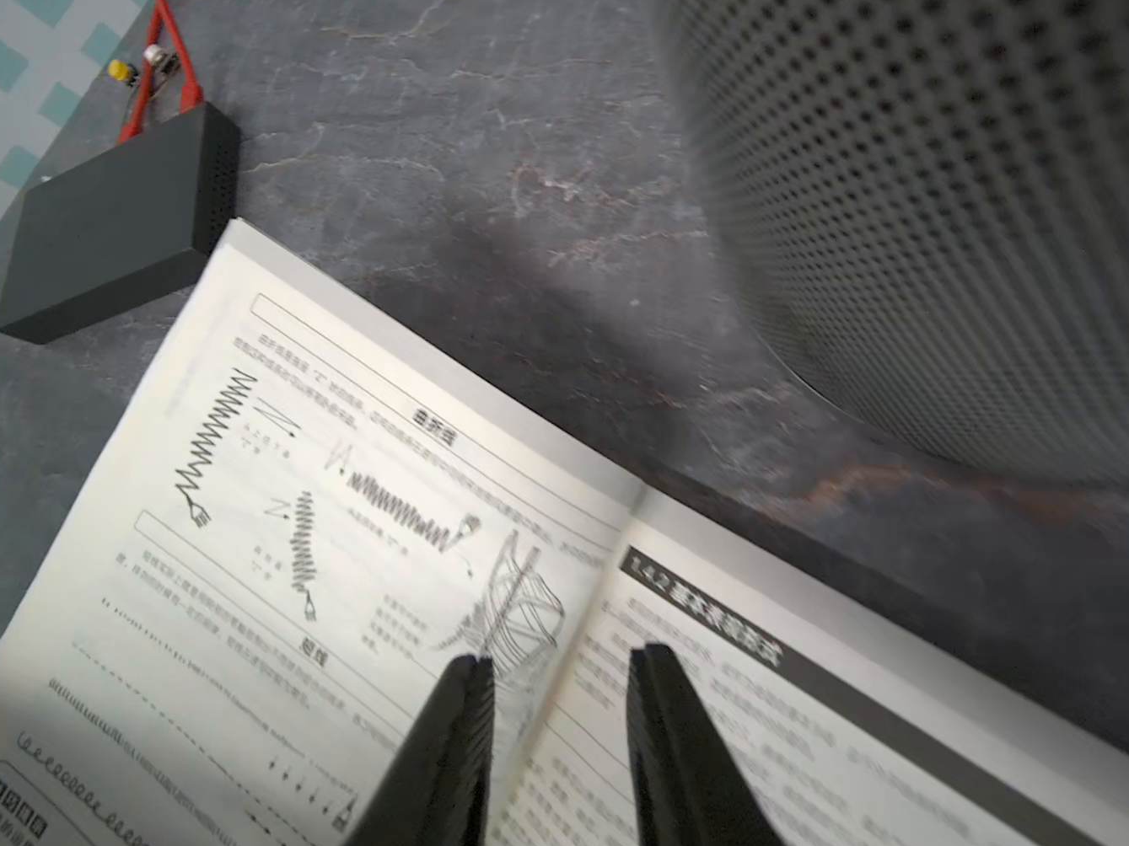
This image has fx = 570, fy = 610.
Relative to where the black box located at 120,227 is in the frame, is the book up or down?
Answer: Down
Imagine someone sliding the black box located at 120,227 over to the book. Right or left, in the image?
Answer: Right
Judging by depth from the camera, is the black box located at 120,227 closer or farther than the book?
Answer: Farther
